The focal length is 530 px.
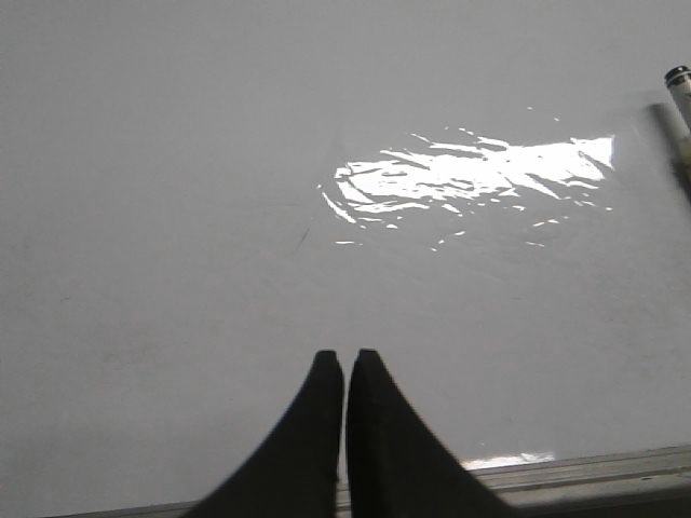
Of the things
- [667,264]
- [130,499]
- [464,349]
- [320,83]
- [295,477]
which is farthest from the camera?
[320,83]

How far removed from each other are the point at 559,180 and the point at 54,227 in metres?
0.283

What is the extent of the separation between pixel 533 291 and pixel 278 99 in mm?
186

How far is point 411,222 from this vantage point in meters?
0.298

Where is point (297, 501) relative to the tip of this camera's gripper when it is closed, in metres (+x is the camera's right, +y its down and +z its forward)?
(-0.005, -0.002, -0.053)

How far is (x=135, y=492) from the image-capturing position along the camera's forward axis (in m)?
0.237

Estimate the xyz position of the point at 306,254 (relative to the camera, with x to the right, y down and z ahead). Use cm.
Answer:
(-2.2, 0.9, 28.8)

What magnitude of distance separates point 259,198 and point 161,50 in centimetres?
12.2

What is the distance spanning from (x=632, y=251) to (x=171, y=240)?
251mm

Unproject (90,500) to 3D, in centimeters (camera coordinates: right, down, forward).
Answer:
(-11.2, 11.5, 23.5)

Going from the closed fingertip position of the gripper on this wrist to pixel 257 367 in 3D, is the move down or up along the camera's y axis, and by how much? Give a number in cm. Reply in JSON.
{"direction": "down", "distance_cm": 3.1}

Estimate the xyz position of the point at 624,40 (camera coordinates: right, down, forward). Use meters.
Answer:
(0.181, -0.128, 0.349)

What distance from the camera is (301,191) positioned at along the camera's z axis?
0.995 ft

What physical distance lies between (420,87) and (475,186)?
0.073 m

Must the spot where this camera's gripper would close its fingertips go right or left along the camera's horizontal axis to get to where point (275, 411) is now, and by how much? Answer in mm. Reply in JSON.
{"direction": "left", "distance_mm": 33}

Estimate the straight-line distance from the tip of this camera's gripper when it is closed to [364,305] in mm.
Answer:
161

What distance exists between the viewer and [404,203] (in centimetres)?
30.3

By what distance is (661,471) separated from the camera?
246 millimetres

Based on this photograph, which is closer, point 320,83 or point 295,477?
point 295,477

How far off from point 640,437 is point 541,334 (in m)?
0.063

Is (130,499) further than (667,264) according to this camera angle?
No

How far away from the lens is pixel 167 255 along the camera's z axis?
11.20 inches

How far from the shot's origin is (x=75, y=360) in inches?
10.23

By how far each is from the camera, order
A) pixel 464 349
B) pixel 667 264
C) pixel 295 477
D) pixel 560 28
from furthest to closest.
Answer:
pixel 560 28 > pixel 667 264 > pixel 464 349 > pixel 295 477

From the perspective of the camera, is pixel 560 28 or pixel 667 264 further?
pixel 560 28

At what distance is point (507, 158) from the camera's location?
1.038ft

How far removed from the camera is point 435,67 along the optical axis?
338 mm
